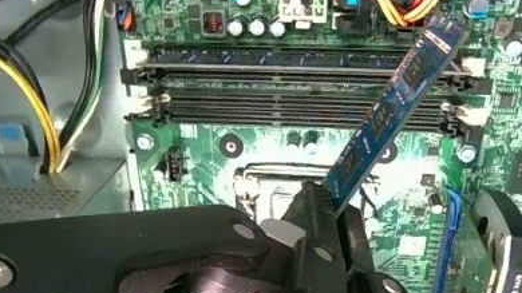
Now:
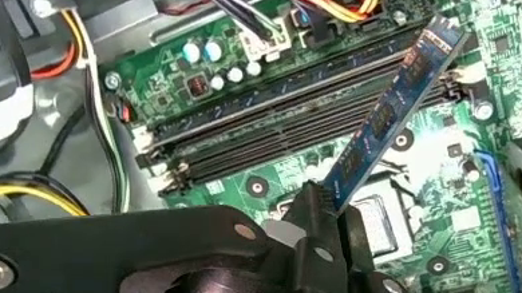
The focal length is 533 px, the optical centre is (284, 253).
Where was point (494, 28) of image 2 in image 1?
[505, 83]
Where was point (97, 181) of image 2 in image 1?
[66, 77]
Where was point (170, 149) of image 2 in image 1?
[160, 75]
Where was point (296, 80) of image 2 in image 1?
[314, 58]
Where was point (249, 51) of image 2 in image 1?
[283, 10]
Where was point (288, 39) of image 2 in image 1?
[324, 14]
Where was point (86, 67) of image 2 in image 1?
out of view
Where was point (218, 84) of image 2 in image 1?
[236, 30]
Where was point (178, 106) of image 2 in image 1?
[183, 34]
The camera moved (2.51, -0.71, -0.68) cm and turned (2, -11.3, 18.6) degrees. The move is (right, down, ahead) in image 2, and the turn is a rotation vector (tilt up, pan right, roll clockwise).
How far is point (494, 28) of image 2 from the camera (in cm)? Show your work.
In image 1: (505, 83)
Lens distortion: small
With the camera's turn undone = (505, 83) rotated by (-2, 11.3, -18.6) degrees = (563, 3)
Parallax in x = 563 − 494 = 69 px
Pixels from centre = 563 − 284 = 279 px
Depth = (focal length × move right − pixels from centre × move ahead) / parallax = (533 × 2.51 − 279 × (-0.68)) / 69 = (1337.83 − (-189.72)) / 69 = 1527.55 / 69 = 22.1 cm
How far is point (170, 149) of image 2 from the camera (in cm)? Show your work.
In image 1: (160, 75)
Lens distortion: small
With the camera's turn undone = (160, 75) rotated by (-2, 11.3, -18.6) degrees = (221, 131)
Parallax in x = 221 − 170 = 51 px
Pixels from centre = 221 − 284 = -63 px
Depth = (focal length × move right − pixels from centre × move ahead) / parallax = (533 × 2.51 − (-63) × (-0.68)) / 51 = (1337.83 − 42.84) / 51 = 1294.99 / 51 = 25.4 cm
